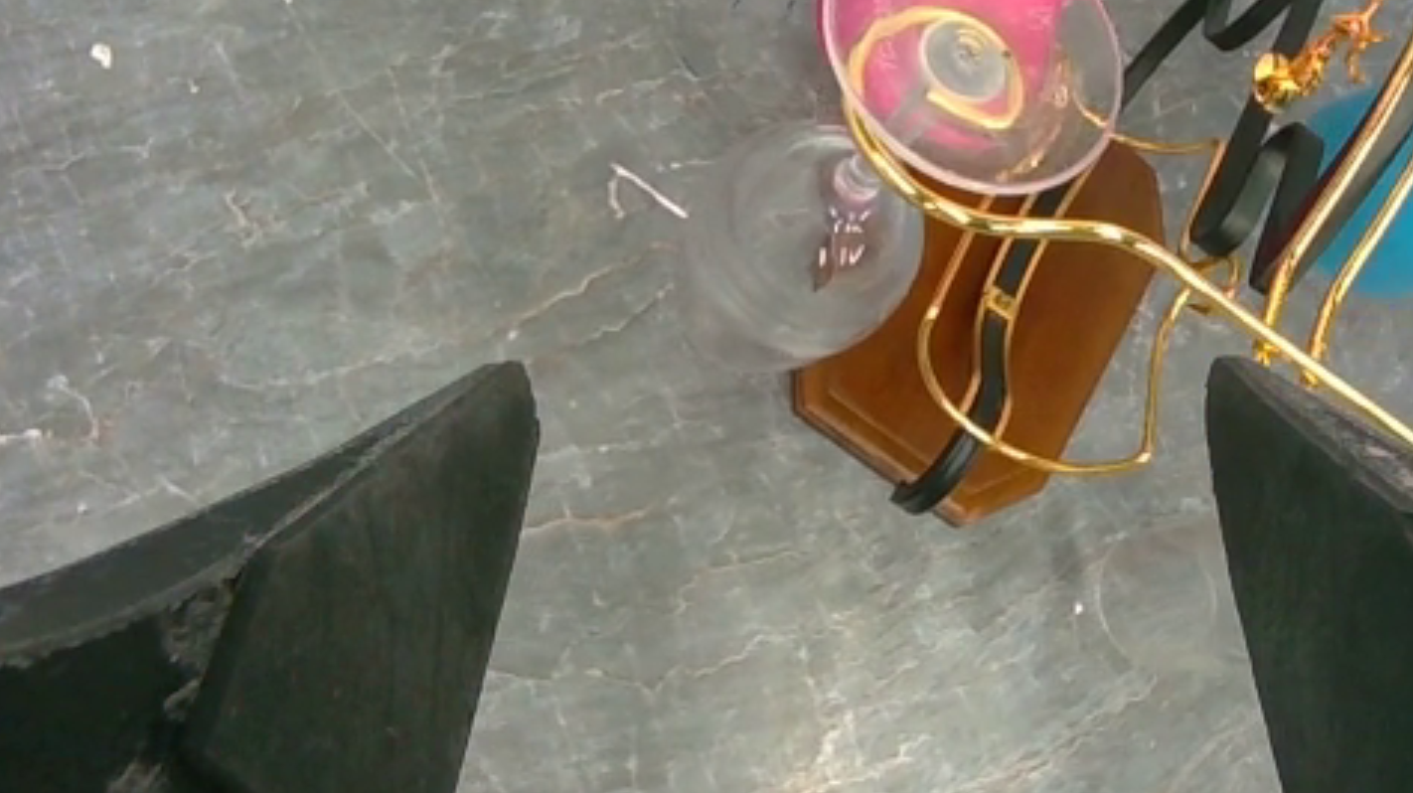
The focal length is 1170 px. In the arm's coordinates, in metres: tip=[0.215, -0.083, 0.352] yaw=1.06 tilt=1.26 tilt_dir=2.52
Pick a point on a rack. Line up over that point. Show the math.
Rack: pixel (1000, 359)
Where the gripper would land: (582, 573)
Offset right in the picture: about 0.152 m
Offset up in the picture: about 0.083 m
Picture right, in the arm's axes = (cos(yaw), sin(yaw)) = (cos(1.06), sin(1.06)) = (0.489, 0.872)
Picture up, in the arm's axes = (-sin(yaw), cos(yaw)) = (-0.872, 0.489)
Move = offset right * picture right + offset up * picture up = 0.152 * (0.489, 0.872) + 0.083 * (-0.872, 0.489) = (0.002, 0.173) m
Target = tip + move = (0.215, -0.083) + (0.002, 0.173) = (0.217, 0.090) m
Distance to move = sqrt(0.002^2 + 0.173^2) = 0.173 m
Lined up before the move (within 0.02 m)? 0.173 >= 0.02, so no
